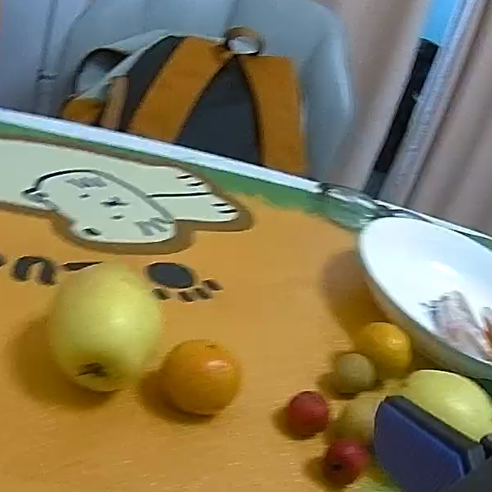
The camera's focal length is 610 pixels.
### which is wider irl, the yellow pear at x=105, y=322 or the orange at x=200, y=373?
the yellow pear

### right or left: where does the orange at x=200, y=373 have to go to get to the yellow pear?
left

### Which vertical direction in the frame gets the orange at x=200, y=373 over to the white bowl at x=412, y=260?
up

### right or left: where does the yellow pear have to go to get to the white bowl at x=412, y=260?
right

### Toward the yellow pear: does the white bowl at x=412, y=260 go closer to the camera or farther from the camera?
closer

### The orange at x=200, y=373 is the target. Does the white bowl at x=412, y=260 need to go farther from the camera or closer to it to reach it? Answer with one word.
closer

